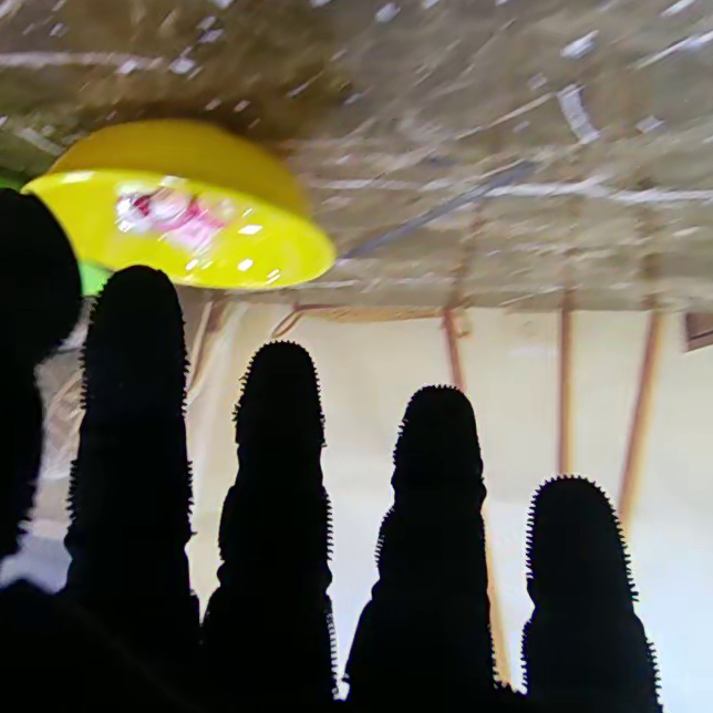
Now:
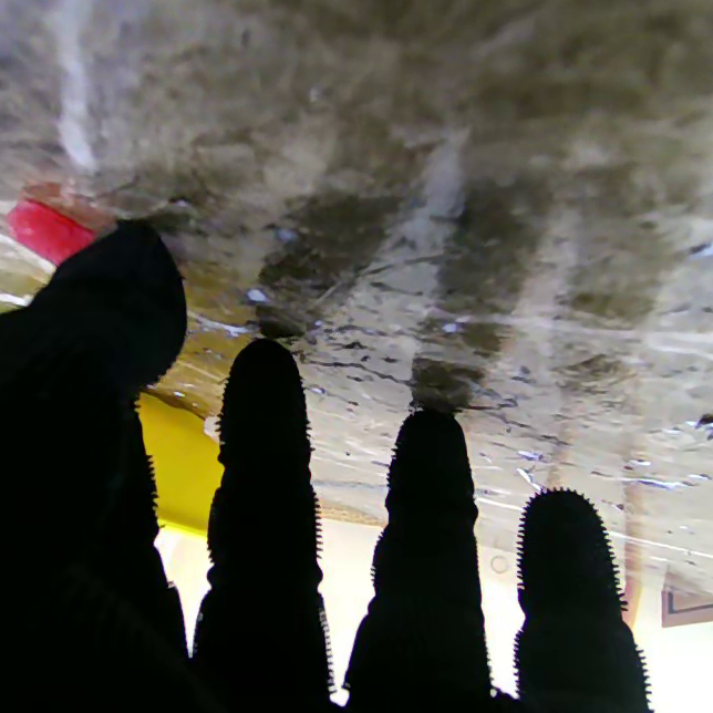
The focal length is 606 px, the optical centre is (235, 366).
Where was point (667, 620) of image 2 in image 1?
[690, 345]
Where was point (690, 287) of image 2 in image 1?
out of view
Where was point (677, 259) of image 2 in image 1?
out of view
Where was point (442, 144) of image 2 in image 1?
out of view
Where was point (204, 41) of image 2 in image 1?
out of view
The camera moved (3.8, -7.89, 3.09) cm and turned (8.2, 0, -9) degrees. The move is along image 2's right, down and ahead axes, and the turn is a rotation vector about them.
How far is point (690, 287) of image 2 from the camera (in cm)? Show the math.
In image 1: out of view, so can't triangulate
Estimated depth ≈ 7.5 cm
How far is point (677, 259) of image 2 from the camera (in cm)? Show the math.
In image 1: out of view, so can't triangulate
Estimated depth ≈ 7.0 cm
